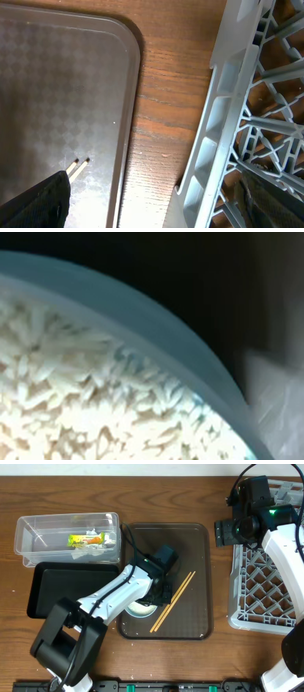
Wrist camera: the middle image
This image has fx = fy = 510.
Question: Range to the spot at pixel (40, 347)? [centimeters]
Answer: about 10.7cm

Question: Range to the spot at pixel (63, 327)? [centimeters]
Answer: about 10.4cm

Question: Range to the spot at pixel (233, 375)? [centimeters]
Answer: about 11.5cm

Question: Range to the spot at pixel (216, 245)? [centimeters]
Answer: about 10.2cm

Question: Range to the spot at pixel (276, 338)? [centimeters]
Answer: about 11.0cm

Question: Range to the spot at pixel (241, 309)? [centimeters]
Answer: about 10.8cm

